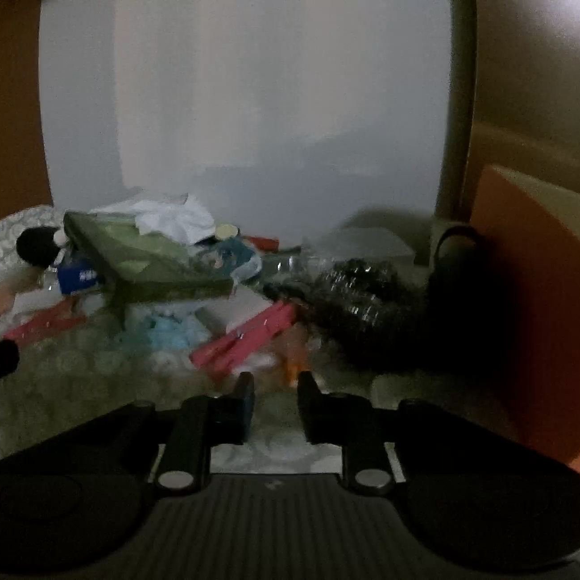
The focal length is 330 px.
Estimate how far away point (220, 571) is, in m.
0.032
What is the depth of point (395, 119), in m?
0.238
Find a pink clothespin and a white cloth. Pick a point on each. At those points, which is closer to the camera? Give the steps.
Pink clothespin: pixel (221, 355), depth ≈ 16.9 cm
White cloth: pixel (184, 218), depth ≈ 26.8 cm
Compare the depths: 16.9 < 26.8
Answer: pink clothespin
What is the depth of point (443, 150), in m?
0.239
